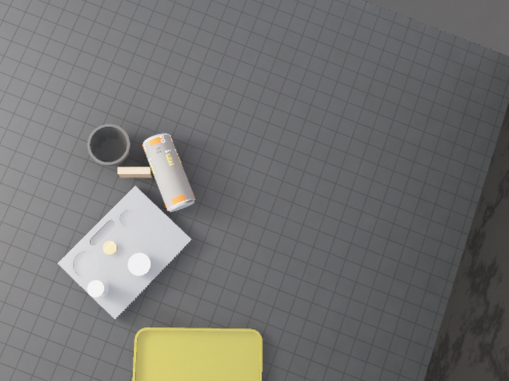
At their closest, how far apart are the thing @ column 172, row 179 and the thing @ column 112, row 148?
22 mm
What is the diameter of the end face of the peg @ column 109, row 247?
24 mm
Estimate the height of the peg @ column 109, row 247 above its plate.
7 mm
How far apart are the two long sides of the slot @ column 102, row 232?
14 mm
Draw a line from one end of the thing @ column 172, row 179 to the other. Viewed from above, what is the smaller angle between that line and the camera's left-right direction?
68 degrees
